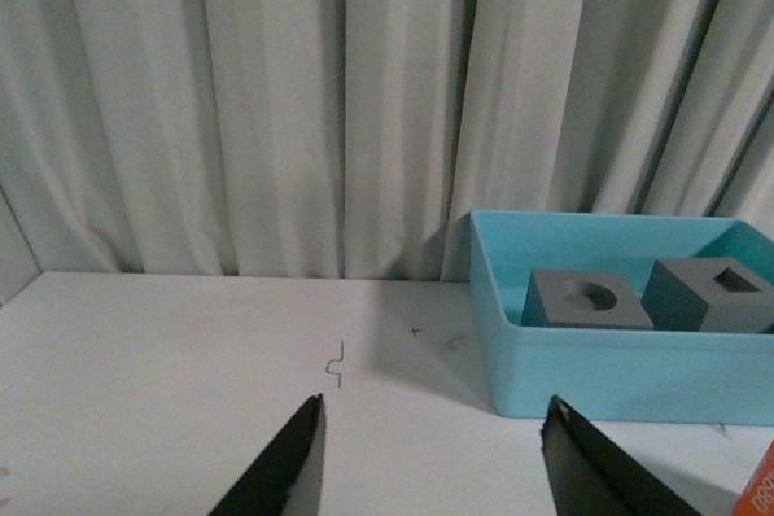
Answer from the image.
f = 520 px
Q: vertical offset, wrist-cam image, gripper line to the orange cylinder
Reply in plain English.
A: Move 23.1 cm down.
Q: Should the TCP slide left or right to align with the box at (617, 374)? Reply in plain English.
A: Right, as far as I can tell.
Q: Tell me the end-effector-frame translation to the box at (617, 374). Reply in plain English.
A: Shift 19.0 cm right, 20.2 cm down and 25.6 cm forward.
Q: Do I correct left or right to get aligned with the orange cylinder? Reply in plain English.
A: Pretty sure it's right.
